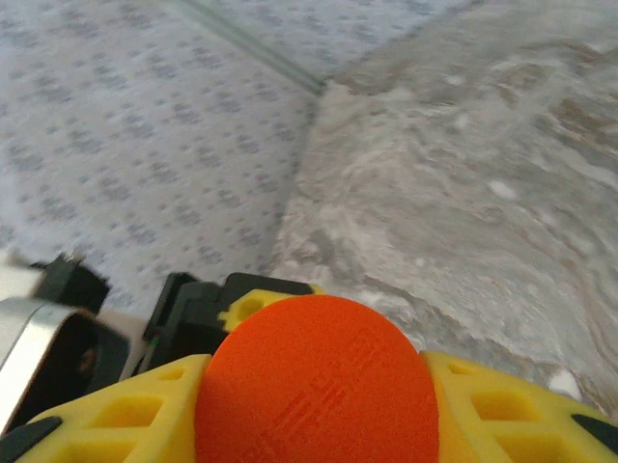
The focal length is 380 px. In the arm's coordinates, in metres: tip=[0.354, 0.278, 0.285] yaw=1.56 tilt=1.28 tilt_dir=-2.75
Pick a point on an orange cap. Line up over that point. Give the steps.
Orange cap: pixel (316, 380)
Spot straight below the gripper: (314, 374)
Error right in the picture: about 0.015 m
Error up in the picture: about -0.006 m
Picture right, in the arm's axes = (cos(yaw), sin(yaw)) = (cos(1.56), sin(1.56)) = (0.011, 1.000)
Picture up, in the arm's axes = (-sin(yaw), cos(yaw)) = (-1.000, 0.011)
Move = error right * picture right + error up * picture up = 0.015 * (0.011, 1.000) + (-0.006) * (-1.000, 0.011) = (0.006, 0.015) m
Goal = tip + move = (0.354, 0.278) + (0.006, 0.015) = (0.360, 0.293) m
Distance to move = sqrt(0.006^2 + 0.015^2) = 0.016 m
Lined up already (within 0.02 m)? 0.016 < 0.02, so yes
